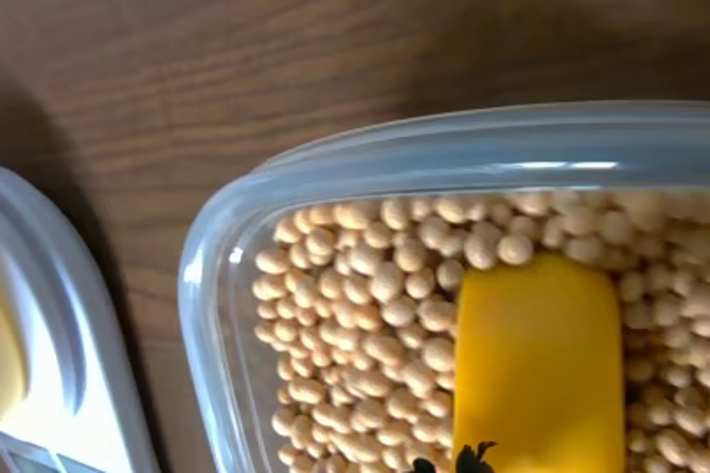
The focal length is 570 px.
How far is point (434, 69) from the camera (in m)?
0.17
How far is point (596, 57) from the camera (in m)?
0.14
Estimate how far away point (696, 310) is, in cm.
10.7
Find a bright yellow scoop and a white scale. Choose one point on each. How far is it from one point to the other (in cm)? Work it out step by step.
Bright yellow scoop: at (538, 345), depth ≈ 11.2 cm
White scale: at (71, 438), depth ≈ 31.0 cm
Gap across the image ≈ 22.7 cm
Depth gap = 31.0 − 11.2 = 19.8 cm
Distance = √(gap across the image² + depth gap²) = √(22.7² + 19.8²) = 30.1 cm
